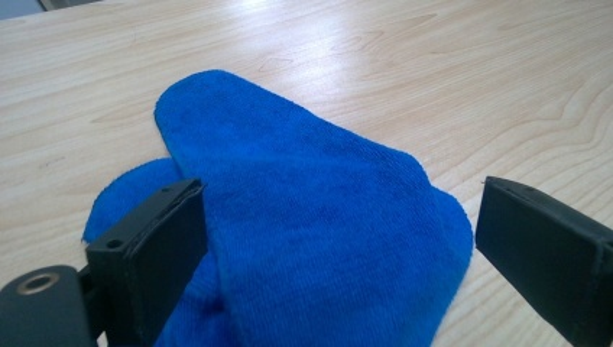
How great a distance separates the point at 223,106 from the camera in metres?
0.220

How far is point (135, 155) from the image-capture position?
0.654 feet

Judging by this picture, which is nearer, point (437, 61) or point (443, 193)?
point (443, 193)

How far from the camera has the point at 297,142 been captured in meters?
0.201

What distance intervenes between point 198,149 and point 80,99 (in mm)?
114

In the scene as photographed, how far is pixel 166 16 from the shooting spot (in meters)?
0.304

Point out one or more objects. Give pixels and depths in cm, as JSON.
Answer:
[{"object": "folded blue cloth", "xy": [304, 217], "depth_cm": 16.2}]

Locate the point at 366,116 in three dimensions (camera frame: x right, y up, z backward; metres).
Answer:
(0.043, 0.041, -0.227)

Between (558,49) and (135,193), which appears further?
(558,49)

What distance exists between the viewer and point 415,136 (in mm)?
217

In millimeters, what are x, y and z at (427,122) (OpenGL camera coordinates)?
(87, 37, -226)

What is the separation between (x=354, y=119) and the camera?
0.740 ft

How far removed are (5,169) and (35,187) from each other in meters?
0.027

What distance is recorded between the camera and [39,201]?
6.98 inches

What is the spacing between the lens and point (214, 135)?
0.204 meters

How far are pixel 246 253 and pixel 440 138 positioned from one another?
15.3cm

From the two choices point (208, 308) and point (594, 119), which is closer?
point (208, 308)

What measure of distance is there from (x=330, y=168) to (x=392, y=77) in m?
0.120
